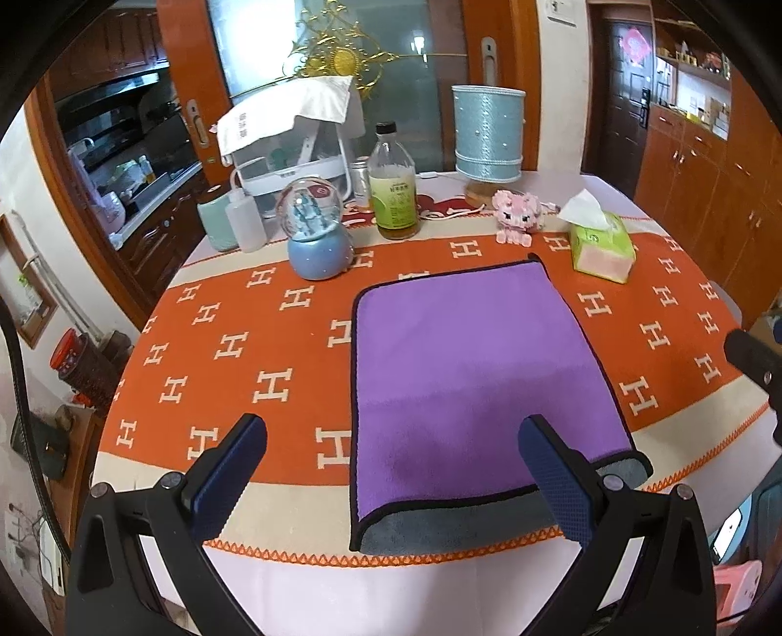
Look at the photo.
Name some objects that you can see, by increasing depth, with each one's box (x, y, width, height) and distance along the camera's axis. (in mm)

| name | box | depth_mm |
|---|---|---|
| purple cloth | [352, 262, 281, 259] | 318 |
| green tissue pack | [570, 212, 66, 72] | 351 |
| blue snow globe | [276, 177, 78, 104] | 390 |
| orange tablecloth | [96, 215, 671, 352] | 401 |
| green labeled bottle | [368, 122, 51, 118] | 403 |
| light blue table lamp | [453, 86, 72, 117] | 404 |
| pink plush toy | [492, 190, 51, 58] | 425 |
| white towel | [217, 76, 148, 81] | 439 |
| white squeeze bottle | [225, 170, 43, 82] | 501 |

